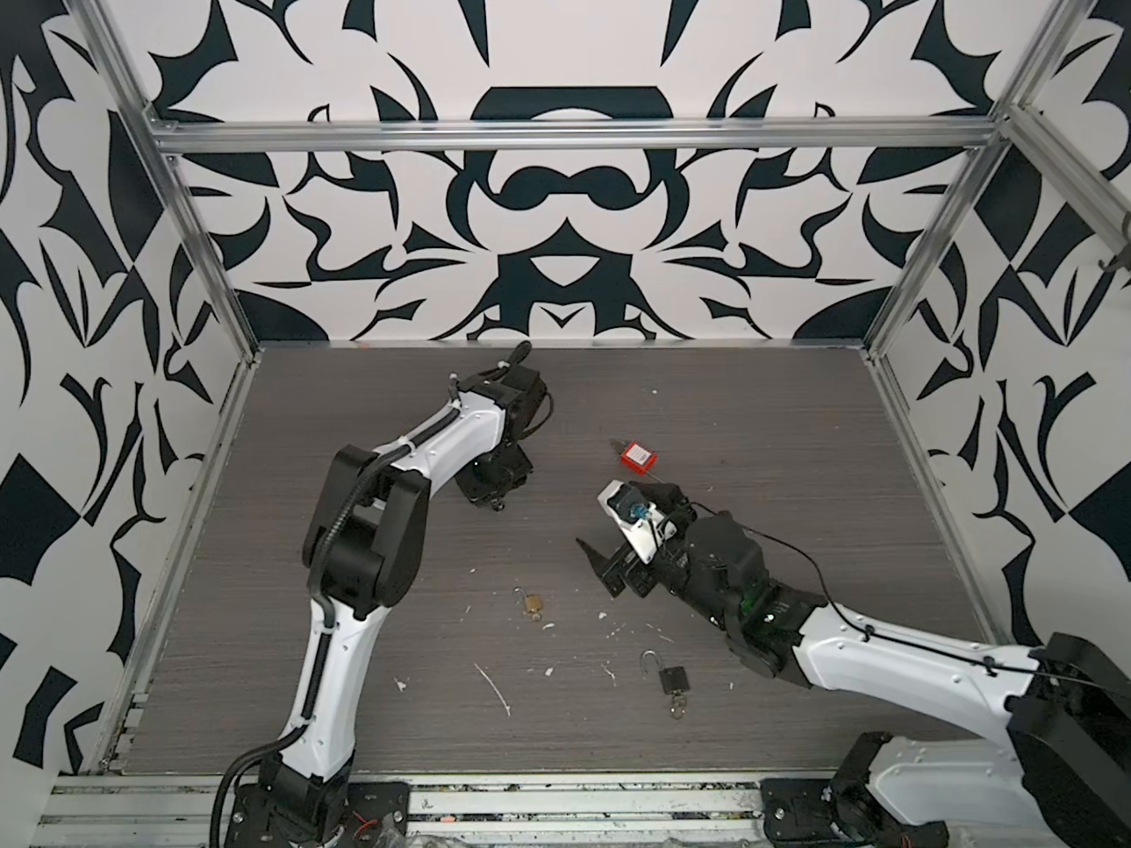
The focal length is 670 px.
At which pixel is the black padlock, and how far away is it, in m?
(676, 682), 0.851 m
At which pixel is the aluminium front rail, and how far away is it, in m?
(447, 815), 0.763 m
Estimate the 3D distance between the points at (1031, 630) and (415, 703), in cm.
83.9
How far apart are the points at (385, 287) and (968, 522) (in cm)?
103.7
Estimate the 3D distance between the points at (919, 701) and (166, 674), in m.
0.864
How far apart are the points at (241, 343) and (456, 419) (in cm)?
73.6
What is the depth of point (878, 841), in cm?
67.3
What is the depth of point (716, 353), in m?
1.246
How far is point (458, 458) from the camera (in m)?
0.690
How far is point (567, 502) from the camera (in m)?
1.029
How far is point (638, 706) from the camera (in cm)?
84.3
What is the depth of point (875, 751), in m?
0.661
